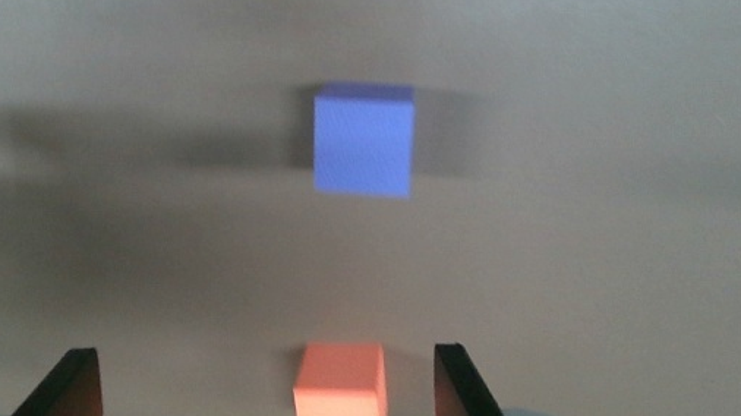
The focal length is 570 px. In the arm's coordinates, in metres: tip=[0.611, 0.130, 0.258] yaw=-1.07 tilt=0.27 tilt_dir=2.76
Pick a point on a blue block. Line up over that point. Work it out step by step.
Blue block: pixel (365, 122)
Spot straight below the gripper: (350, 157)
Gap right in the image ≈ 0.009 m
Gap up in the image ≈ 0.022 m
Image right, in the arm's axes = (cos(yaw), sin(yaw)) = (cos(-1.07), sin(-1.07)) = (0.480, -0.877)
Image up, in the arm's axes = (-sin(yaw), cos(yaw)) = (0.877, 0.480)
Move = gap right * image right + gap up * image up = 0.009 * (0.480, -0.877) + 0.022 * (0.877, 0.480) = (0.024, 0.003) m
Goal = tip + move = (0.611, 0.130) + (0.024, 0.003) = (0.635, 0.133) m
Distance to move = sqrt(0.024^2 + 0.003^2) = 0.024 m
Lined up to begin with (within 0.02 m)? 0.024 >= 0.02, so no
